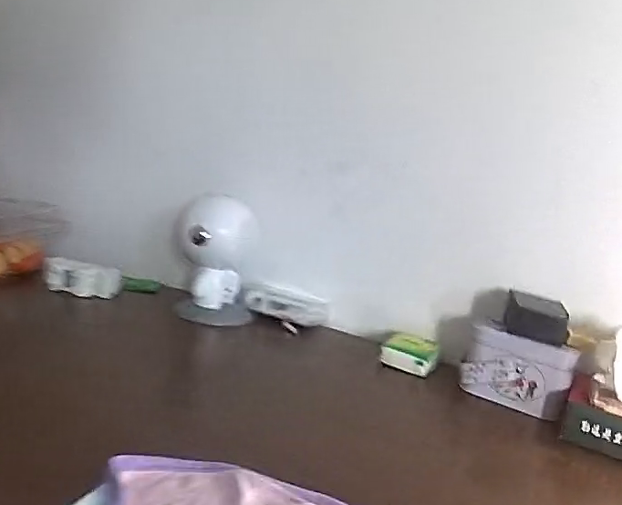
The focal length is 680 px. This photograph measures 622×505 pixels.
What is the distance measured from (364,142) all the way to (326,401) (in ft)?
0.992

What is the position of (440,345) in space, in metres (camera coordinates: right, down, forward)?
(0.138, 0.092, 0.710)

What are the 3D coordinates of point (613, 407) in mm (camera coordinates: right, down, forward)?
(264, 113, 532)

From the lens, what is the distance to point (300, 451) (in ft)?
1.490

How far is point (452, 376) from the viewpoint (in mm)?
653

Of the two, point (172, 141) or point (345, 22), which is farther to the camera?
point (172, 141)

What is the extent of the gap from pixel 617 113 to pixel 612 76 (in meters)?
0.036

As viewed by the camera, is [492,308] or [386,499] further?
[492,308]

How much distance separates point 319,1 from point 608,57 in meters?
0.308

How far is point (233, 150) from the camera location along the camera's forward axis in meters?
0.792

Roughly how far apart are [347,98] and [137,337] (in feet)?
1.112

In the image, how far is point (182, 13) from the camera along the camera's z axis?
31.21 inches

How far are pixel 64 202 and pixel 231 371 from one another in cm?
45.9

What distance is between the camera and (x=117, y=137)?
0.858 m

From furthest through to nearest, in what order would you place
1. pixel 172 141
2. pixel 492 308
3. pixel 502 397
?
pixel 172 141 > pixel 492 308 > pixel 502 397

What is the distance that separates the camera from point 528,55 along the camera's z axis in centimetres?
63.8

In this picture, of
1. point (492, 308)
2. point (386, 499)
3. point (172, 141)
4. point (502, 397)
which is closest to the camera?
point (386, 499)

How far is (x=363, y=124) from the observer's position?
0.722 m

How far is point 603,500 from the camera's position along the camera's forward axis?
451 millimetres

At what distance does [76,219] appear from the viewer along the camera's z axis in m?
0.900

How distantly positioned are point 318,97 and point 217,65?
13.5cm

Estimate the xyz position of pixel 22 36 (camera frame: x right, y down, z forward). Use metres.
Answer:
(-0.395, -0.340, 0.904)

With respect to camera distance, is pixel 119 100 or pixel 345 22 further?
pixel 119 100
